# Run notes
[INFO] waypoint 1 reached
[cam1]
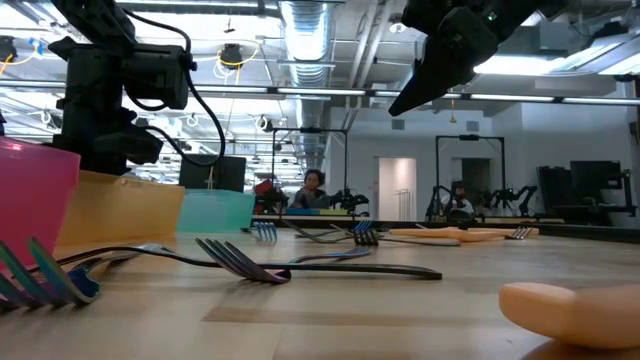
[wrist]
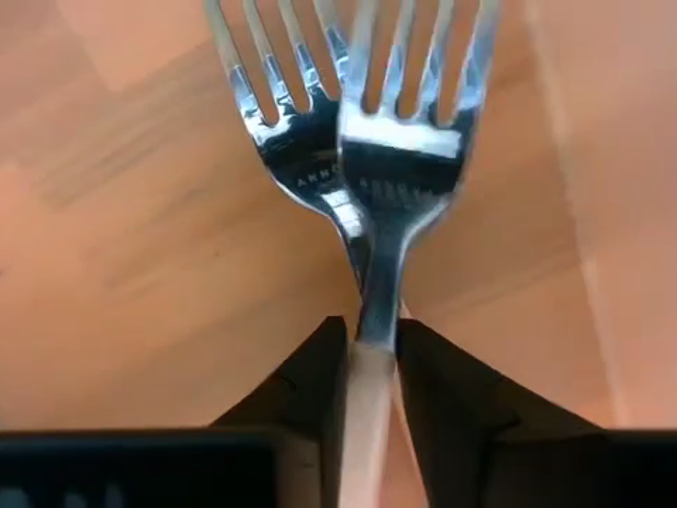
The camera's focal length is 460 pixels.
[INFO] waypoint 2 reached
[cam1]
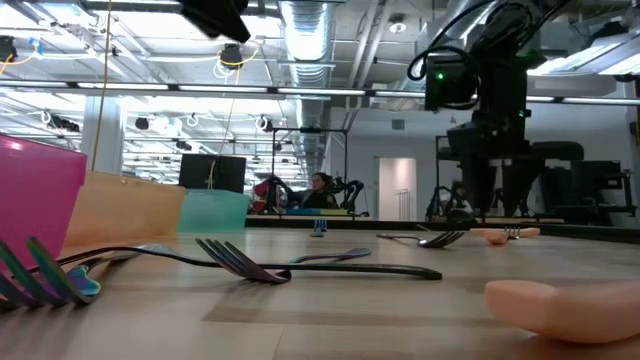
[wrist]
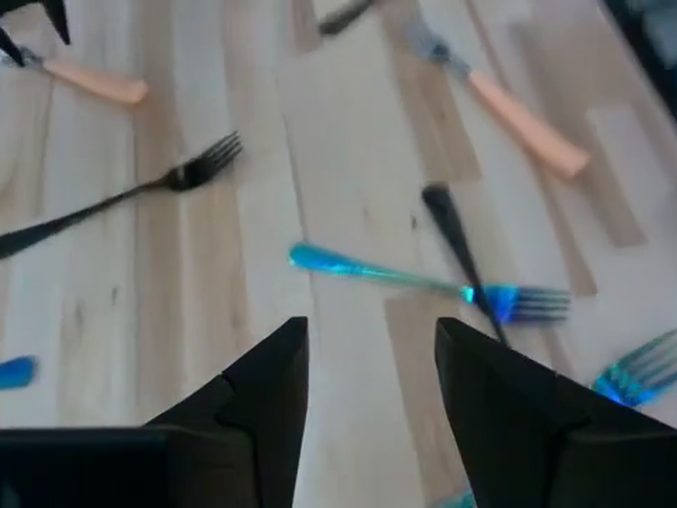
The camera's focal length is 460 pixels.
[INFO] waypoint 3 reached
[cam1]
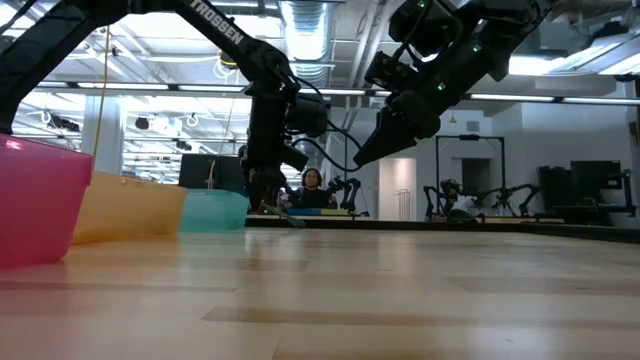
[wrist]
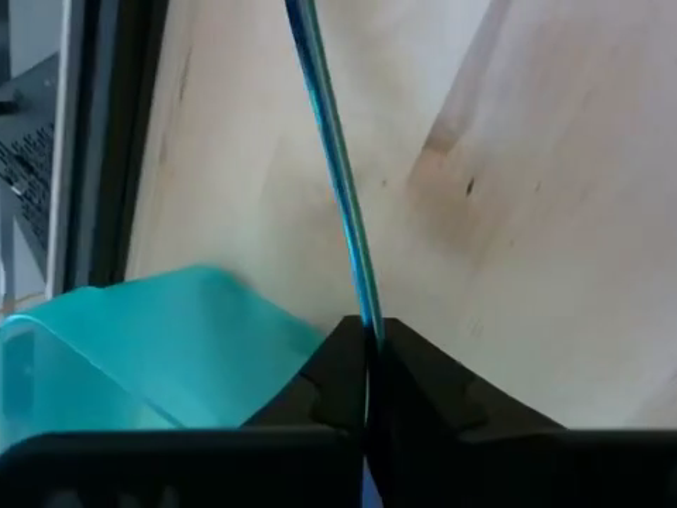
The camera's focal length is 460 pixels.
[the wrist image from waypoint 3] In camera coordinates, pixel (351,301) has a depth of 15.2cm.
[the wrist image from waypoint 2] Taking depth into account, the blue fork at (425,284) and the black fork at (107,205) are 24.3cm apart.
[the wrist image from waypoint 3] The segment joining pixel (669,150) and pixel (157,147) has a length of 15.4cm.
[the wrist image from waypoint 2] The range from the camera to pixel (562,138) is 31.7cm.
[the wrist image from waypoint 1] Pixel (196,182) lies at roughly 10.9cm from the camera.
